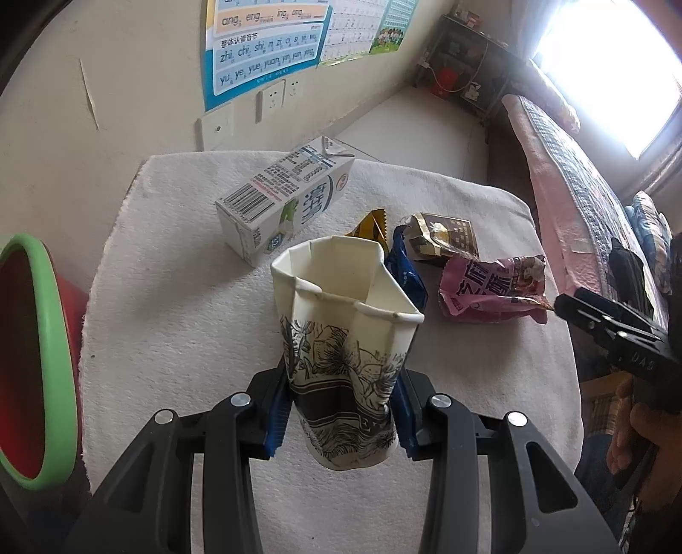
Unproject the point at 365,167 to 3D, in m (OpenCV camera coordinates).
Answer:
(0.027, -0.134, 0.271)

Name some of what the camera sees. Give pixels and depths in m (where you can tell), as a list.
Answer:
- crumpled paper cup (345, 341): 0.081 m
- bin (25, 362)
- gold wrapper (371, 225): 0.182 m
- pink blanket (567, 191)
- towel-covered table (179, 298): 0.168 m

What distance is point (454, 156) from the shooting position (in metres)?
1.199

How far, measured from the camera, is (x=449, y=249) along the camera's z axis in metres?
0.215

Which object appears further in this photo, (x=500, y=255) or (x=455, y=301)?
(x=500, y=255)

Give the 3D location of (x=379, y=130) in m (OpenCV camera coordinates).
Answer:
(0.187, -0.766, 1.107)

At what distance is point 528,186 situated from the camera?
65.3cm

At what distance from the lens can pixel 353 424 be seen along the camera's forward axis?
0.090 m

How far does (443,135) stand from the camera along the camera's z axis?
1274mm

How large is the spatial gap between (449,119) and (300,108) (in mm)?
1338

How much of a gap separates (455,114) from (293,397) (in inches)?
84.01

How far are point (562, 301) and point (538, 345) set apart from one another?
0.123m

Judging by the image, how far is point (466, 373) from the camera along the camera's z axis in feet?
0.656

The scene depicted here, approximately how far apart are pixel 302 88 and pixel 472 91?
70.78 inches

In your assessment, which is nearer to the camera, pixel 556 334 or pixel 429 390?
pixel 429 390

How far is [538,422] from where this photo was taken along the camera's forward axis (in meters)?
0.195

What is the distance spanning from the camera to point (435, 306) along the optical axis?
0.719 feet

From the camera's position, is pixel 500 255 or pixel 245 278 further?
pixel 500 255
